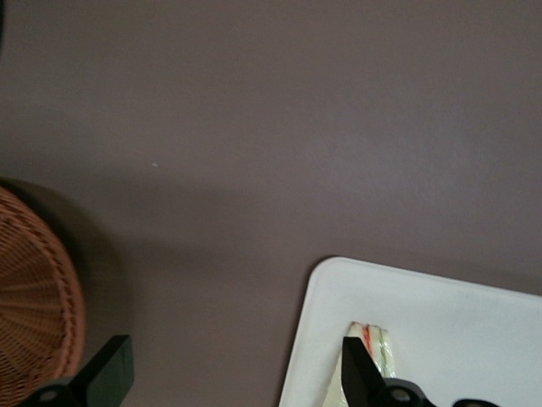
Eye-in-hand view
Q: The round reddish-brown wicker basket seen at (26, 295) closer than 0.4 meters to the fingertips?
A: yes
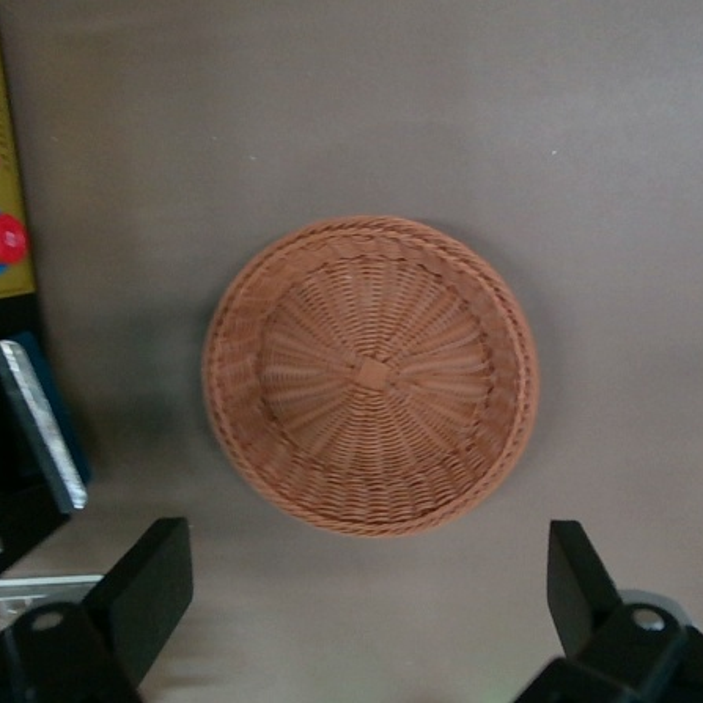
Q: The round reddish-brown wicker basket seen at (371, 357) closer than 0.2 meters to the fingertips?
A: no
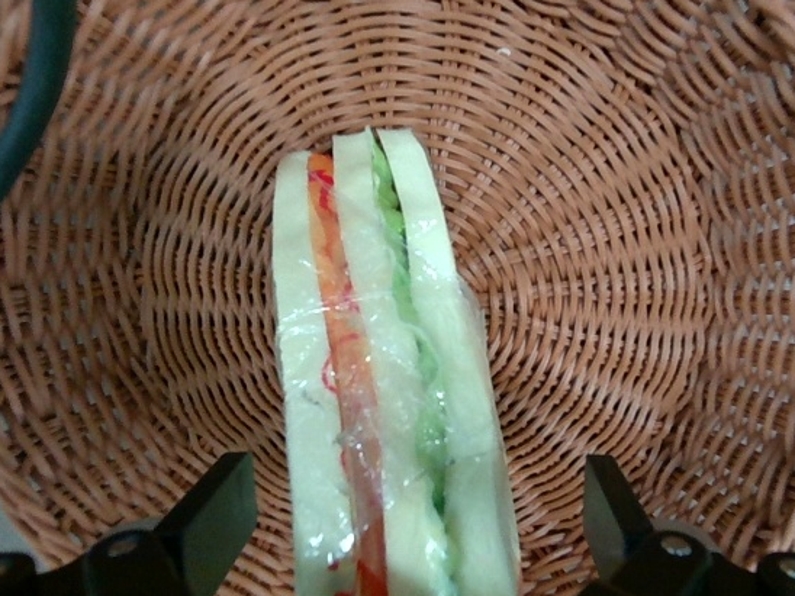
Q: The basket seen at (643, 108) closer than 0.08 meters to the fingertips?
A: no
